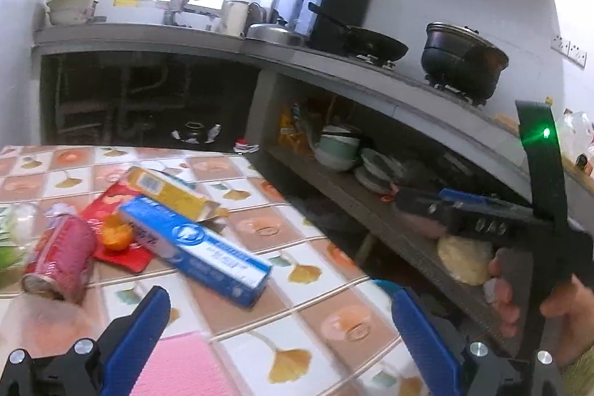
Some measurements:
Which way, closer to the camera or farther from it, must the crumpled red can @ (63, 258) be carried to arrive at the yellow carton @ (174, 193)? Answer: Farther.
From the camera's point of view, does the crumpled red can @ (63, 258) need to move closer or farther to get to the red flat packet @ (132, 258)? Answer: Farther.
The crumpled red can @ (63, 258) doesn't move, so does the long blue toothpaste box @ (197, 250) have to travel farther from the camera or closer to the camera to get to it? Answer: Closer.
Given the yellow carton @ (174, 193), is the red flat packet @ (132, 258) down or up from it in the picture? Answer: Down.
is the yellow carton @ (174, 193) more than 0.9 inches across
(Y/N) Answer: Y.
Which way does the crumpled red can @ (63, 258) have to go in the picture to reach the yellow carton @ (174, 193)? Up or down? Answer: Up.
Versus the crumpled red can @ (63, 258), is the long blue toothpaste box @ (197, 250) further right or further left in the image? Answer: Right.
